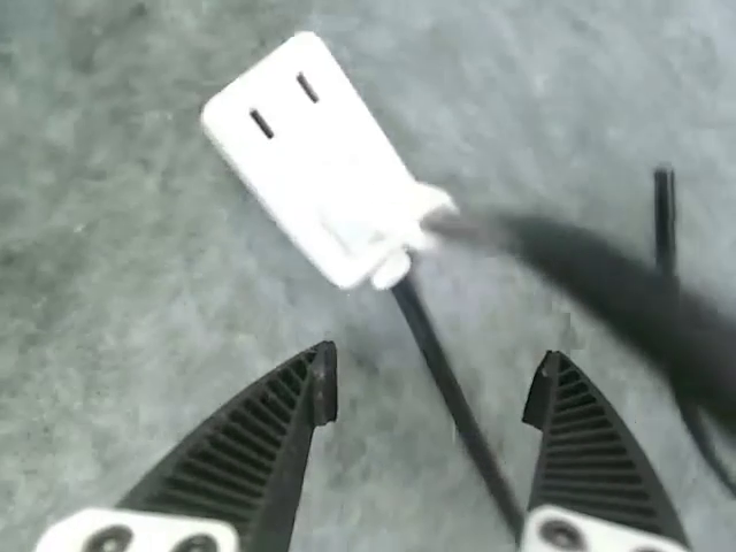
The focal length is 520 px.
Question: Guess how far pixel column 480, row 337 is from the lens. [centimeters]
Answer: 14.5 centimeters

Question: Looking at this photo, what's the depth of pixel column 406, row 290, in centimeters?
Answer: 13.9 centimeters

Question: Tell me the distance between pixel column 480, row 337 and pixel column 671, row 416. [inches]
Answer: 2.7 inches

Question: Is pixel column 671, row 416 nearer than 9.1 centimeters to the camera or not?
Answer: no

